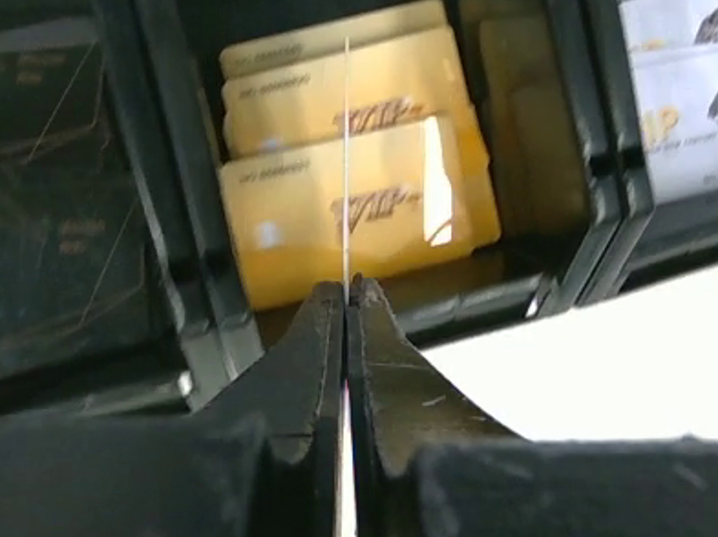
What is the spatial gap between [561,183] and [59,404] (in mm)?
169

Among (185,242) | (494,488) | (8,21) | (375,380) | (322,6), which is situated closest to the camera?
(494,488)

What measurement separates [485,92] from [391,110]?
3.5 centimetres

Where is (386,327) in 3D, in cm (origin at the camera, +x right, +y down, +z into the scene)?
(0.4, 0.9, 11.5)

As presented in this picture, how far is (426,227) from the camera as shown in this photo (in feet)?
0.862

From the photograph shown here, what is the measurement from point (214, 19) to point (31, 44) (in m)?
0.062

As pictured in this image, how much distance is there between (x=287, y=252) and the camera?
255mm

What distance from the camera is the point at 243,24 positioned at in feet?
0.819

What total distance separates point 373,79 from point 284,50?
3.4 centimetres

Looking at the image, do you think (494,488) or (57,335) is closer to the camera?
(494,488)

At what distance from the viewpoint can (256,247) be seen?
252mm

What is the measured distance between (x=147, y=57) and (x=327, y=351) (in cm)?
10.8

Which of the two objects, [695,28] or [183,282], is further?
[695,28]

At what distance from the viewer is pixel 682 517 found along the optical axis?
0.106ft

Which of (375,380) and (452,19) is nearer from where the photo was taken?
(375,380)

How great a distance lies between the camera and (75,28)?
0.765 feet

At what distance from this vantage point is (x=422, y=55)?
0.824ft

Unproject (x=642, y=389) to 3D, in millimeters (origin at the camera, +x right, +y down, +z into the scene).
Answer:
(119, 51, 307)

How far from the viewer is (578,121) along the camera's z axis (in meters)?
0.201

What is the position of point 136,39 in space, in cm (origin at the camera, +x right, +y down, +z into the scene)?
(-5.6, -5.8, 17.4)

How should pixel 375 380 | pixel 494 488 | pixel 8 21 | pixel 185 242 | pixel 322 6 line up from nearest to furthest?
pixel 494 488 → pixel 375 380 → pixel 185 242 → pixel 8 21 → pixel 322 6

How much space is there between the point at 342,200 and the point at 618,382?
14.3cm

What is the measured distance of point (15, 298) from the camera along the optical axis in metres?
0.240
